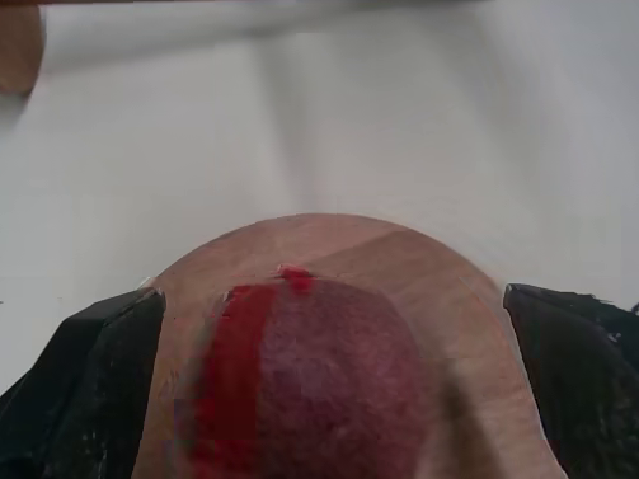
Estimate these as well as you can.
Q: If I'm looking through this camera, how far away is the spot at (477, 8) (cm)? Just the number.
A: 25.3
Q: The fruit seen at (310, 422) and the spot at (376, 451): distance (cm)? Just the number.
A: 1.5
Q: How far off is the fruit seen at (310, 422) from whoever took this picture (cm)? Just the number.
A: 9.4
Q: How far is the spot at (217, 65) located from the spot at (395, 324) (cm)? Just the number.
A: 18.3
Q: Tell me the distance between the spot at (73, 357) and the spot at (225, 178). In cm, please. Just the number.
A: 14.8
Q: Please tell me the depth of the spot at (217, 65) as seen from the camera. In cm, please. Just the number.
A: 24.9
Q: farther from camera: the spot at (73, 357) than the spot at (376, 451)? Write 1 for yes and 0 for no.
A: 0
